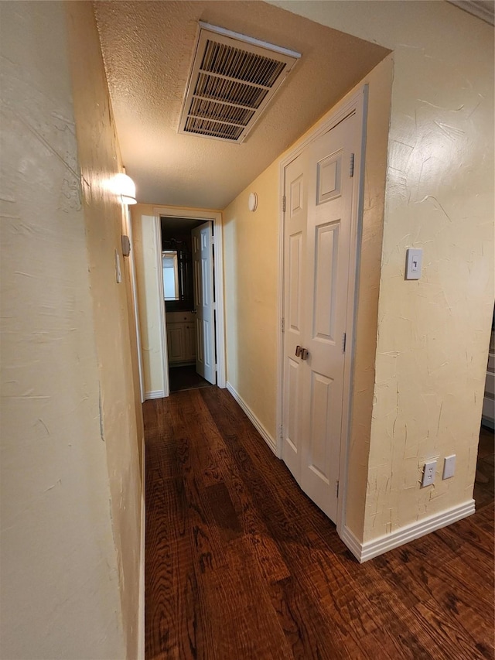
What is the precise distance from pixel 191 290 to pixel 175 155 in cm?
260

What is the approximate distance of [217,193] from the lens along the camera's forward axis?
8.42 ft

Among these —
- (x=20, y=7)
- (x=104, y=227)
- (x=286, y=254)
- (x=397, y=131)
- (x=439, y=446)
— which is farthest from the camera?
(x=286, y=254)

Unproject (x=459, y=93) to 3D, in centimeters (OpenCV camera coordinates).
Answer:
(89, -100, 113)

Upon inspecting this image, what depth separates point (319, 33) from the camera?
0.92 m

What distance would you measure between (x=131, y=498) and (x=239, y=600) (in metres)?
0.64

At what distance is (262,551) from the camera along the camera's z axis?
53.2 inches

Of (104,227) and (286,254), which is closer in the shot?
(104,227)

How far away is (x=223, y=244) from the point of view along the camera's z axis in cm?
318

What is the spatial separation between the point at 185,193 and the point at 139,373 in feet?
5.85

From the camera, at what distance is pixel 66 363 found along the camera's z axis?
56 centimetres

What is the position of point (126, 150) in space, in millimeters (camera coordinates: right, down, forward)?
(-771, -1144, 1712)

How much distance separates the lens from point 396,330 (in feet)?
3.84

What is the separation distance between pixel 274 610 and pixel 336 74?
2.21m

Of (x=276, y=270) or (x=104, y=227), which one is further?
(x=276, y=270)

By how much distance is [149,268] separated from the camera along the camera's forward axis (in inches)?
116

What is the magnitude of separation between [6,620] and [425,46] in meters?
2.08

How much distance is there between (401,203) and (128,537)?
161cm

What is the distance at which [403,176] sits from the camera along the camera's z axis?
1.08m

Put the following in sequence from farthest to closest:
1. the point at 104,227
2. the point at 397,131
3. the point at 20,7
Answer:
the point at 397,131, the point at 104,227, the point at 20,7

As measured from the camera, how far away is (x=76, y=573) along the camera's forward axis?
1.95ft

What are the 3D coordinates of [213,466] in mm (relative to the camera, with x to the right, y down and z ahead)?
(-249, 1006, 1985)
